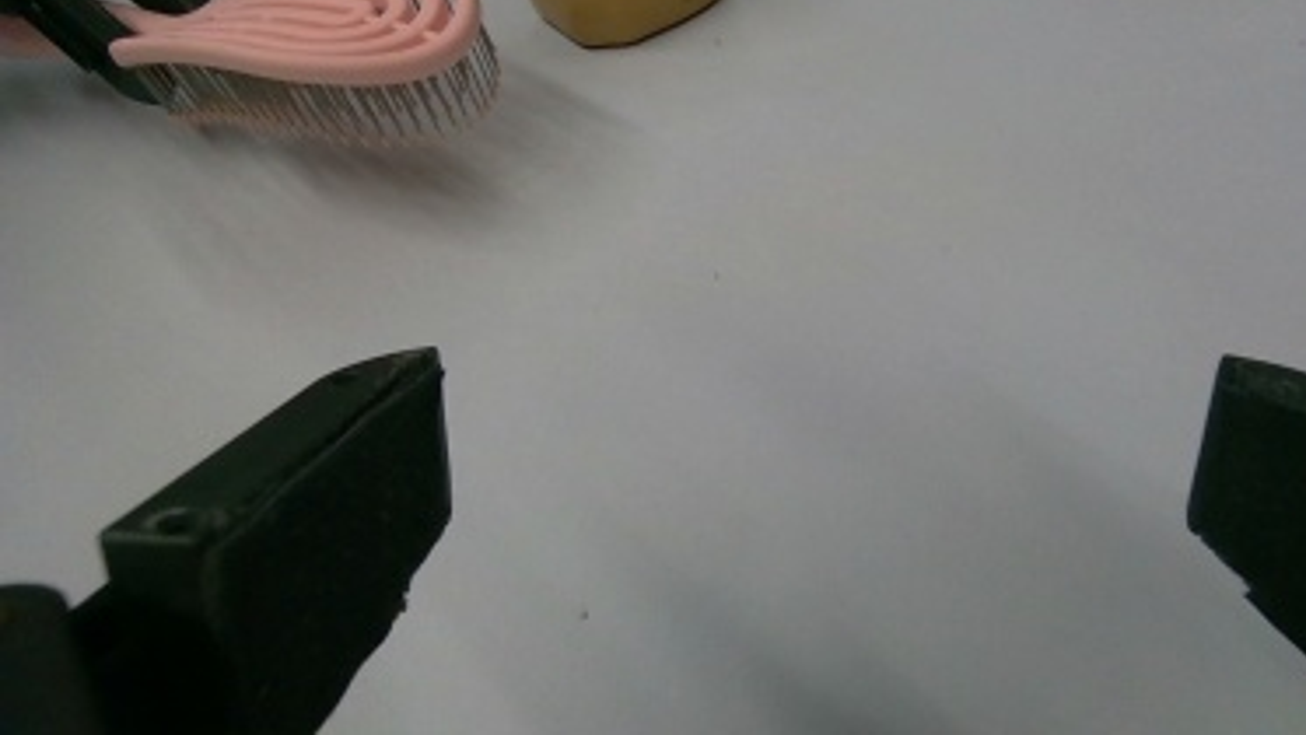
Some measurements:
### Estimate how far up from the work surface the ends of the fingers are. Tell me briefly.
The tips are 6.5cm up.

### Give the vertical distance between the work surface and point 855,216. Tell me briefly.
Its height is 0.0cm.

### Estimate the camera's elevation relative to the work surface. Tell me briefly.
It's 15.5cm up.

